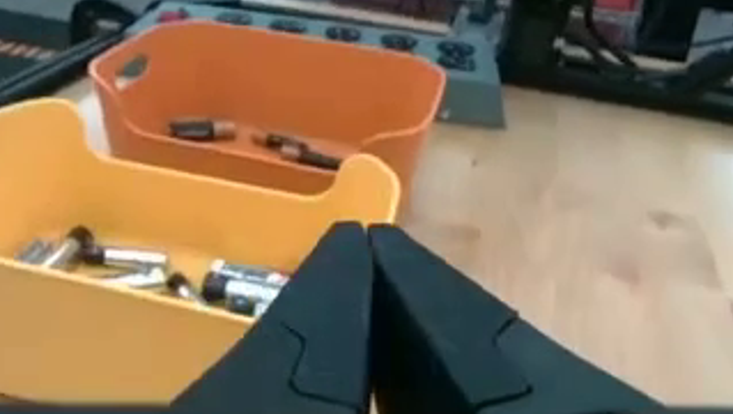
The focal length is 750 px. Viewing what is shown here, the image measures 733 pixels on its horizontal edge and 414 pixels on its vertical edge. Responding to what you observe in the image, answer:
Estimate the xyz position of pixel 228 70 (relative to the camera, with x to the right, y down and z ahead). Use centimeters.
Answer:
(-10.1, -10.0, 53.0)

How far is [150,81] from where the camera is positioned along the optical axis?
19.60 inches

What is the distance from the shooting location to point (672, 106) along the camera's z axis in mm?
691

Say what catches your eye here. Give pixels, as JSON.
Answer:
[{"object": "silvery batteries", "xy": [141, 279]}]

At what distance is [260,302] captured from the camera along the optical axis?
0.36m

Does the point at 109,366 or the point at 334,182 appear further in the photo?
the point at 334,182

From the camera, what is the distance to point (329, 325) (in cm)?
7.5

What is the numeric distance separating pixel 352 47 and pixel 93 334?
0.30 metres

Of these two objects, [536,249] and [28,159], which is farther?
[536,249]

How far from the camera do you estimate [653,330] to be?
402 millimetres

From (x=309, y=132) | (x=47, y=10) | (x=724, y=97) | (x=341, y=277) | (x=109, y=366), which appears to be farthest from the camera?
(x=47, y=10)

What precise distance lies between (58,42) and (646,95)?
3.00 metres

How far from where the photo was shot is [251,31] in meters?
0.52

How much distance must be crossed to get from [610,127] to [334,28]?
0.26 metres

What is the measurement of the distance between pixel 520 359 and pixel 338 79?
18.16 inches

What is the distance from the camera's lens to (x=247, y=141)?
0.53m

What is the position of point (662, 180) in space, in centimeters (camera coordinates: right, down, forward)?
(21.6, -2.1, 56.5)

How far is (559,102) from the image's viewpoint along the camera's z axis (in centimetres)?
68.7
